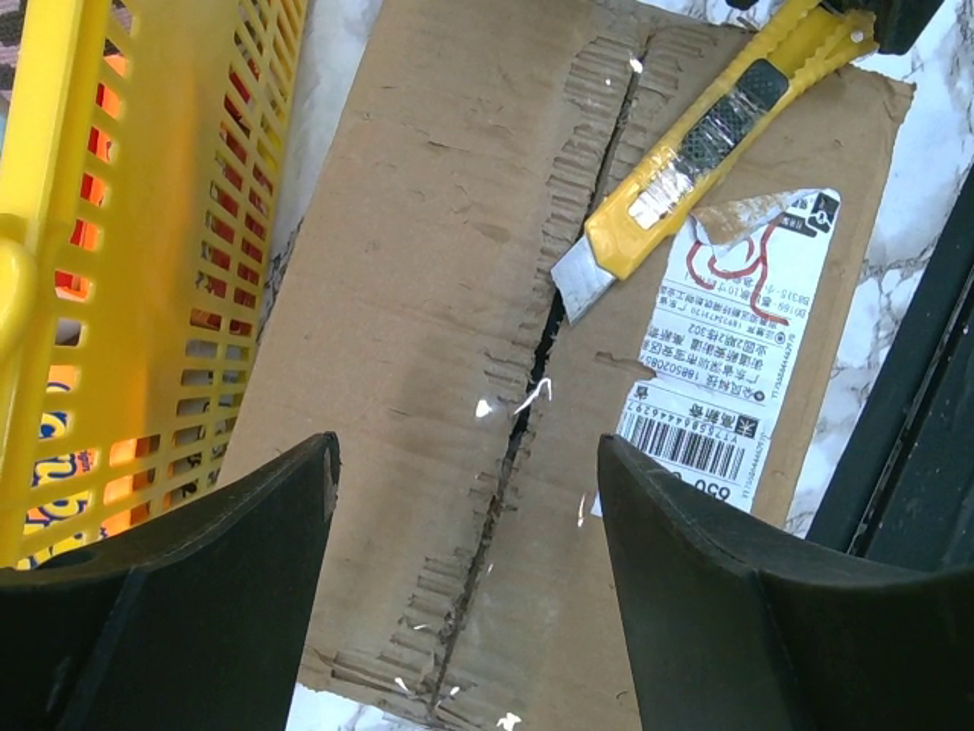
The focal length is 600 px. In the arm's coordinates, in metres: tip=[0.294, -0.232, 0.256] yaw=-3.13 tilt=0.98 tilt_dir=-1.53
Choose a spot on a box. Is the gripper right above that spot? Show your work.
Box: at (467, 612)
Where the gripper would land: (479, 445)
Error right in the picture ≈ -0.004 m
Error up in the picture ≈ -0.055 m
Picture right, in the arm's axes = (cos(yaw), sin(yaw)) = (cos(-3.13), sin(-3.13)) = (-1.000, -0.012)
Picture up, in the arm's axes = (-sin(yaw), cos(yaw)) = (0.012, -1.000)
Move = error right × picture right + error up × picture up = -0.004 × (-1.000, -0.012) + (-0.055) × (0.012, -1.000) = (0.003, 0.055) m
New position = tip + move = (0.294, -0.232) + (0.003, 0.055) = (0.297, -0.177) m
Length of the move = √(0.003² + 0.055²) = 0.055 m
Lined up (within 0.02 m)? 0.055 ≥ 0.02, so no
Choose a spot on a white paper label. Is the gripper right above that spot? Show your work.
White paper label: at (732, 311)
Where the gripper would land: (479, 445)
Error right in the picture ≈ 0.086 m
Error up in the picture ≈ 0.044 m
Picture right, in the arm's axes = (cos(yaw), sin(yaw)) = (cos(-3.13), sin(-3.13)) = (-1.000, -0.012)
Picture up, in the arm's axes = (-sin(yaw), cos(yaw)) = (0.012, -1.000)
Move = error right × picture right + error up × picture up = 0.086 × (-1.000, -0.012) + 0.044 × (0.012, -1.000) = (-0.085, -0.045) m
New position = tip + move = (0.294, -0.232) + (-0.085, -0.045) = (0.209, -0.277) m
Length of the move = √((-0.085)² + (-0.045)²) = 0.096 m
Lined up (within 0.02 m)? 0.096 ≥ 0.02, so no
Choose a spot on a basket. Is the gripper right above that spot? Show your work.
Basket: at (149, 105)
Where the gripper would land: (479, 445)
Error right in the picture ≈ -0.126 m
Error up in the picture ≈ 0.127 m
Picture right, in the arm's axes = (cos(yaw), sin(yaw)) = (cos(-3.13), sin(-3.13)) = (-1.000, -0.012)
Picture up, in the arm's axes = (-sin(yaw), cos(yaw)) = (0.012, -1.000)
Move = error right × picture right + error up × picture up = -0.126 × (-1.000, -0.012) + 0.127 × (0.012, -1.000) = (0.128, -0.125) m
New position = tip + move = (0.294, -0.232) + (0.128, -0.125) = (0.422, -0.357) m
Length of the move = √(0.128² + (-0.125)²) = 0.179 m
Lined up (within 0.02 m)? 0.179 ≥ 0.02, so no
